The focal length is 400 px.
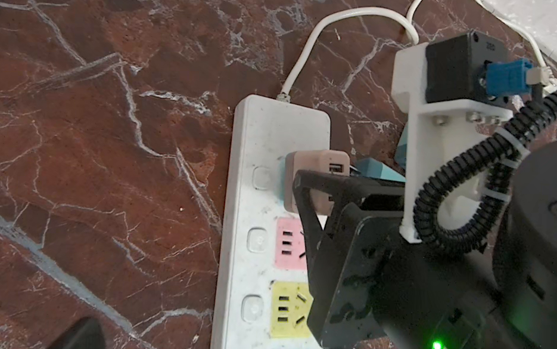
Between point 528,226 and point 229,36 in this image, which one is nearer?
point 528,226

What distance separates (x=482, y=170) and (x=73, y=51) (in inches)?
10.85

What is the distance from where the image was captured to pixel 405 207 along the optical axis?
0.614 feet

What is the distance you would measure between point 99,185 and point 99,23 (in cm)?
11.4

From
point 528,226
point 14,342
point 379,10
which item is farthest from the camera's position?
point 379,10

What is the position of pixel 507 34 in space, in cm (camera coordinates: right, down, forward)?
(31.7, -18.1, 52.3)

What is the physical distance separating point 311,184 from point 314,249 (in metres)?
0.038

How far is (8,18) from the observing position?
0.889ft

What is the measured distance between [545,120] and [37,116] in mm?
296

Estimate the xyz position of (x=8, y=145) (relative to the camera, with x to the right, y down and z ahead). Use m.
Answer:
(-0.174, -0.019, 0.265)

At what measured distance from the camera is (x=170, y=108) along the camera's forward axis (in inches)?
12.29

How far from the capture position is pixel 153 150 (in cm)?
30.4

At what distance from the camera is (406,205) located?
187 mm

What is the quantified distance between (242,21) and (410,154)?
0.724 ft

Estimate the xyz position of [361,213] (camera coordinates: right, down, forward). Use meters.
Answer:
(0.037, 0.015, 0.181)

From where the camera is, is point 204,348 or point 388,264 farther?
point 204,348

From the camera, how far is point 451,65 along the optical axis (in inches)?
6.92

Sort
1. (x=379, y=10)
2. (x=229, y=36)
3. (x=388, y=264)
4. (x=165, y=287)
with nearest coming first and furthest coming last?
1. (x=388, y=264)
2. (x=165, y=287)
3. (x=229, y=36)
4. (x=379, y=10)

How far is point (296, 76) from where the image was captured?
1.195 ft

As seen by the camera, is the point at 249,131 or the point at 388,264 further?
the point at 249,131

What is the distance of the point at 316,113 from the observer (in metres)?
0.328

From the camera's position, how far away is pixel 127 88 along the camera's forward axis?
300 millimetres

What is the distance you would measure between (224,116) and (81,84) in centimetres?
10.7
